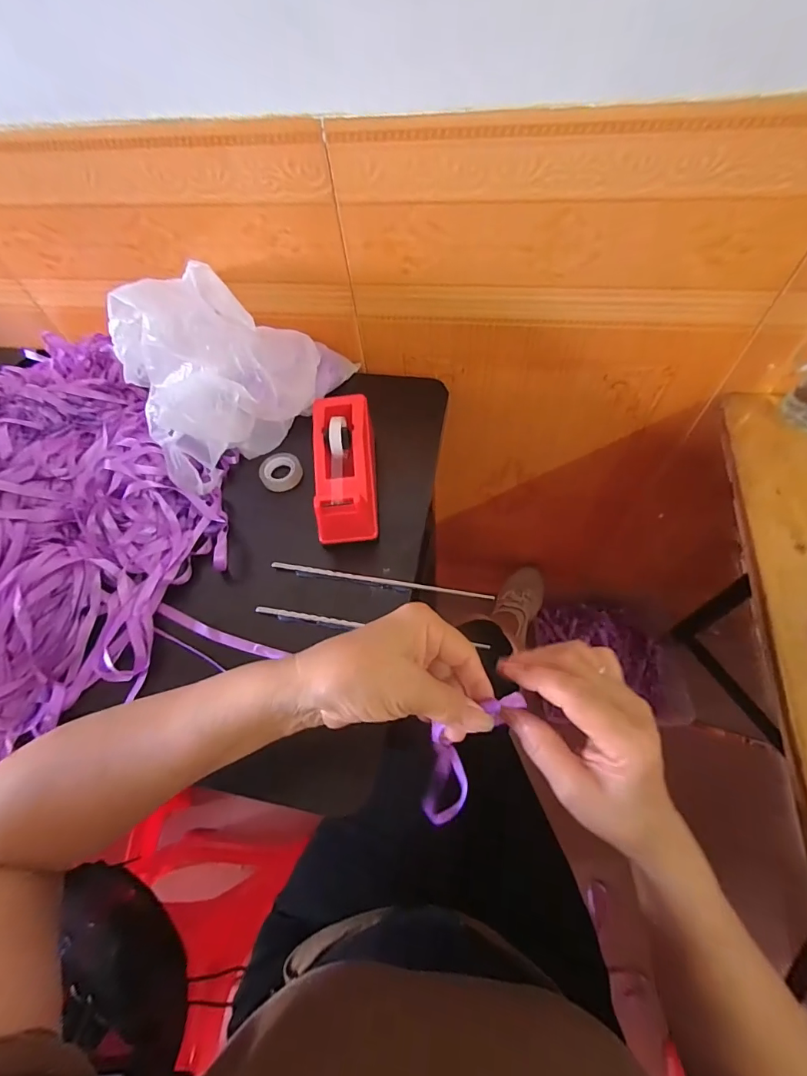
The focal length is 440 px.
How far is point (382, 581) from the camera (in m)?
0.439
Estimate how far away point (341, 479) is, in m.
0.442
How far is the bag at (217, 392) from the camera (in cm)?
45.9
